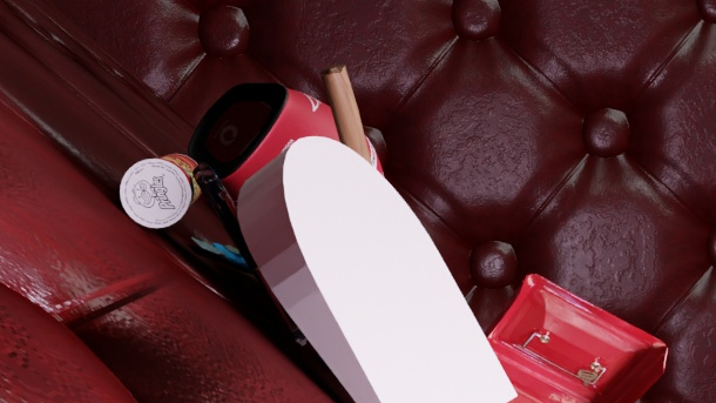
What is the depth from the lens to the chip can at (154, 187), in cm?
91.1
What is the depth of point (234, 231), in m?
0.86
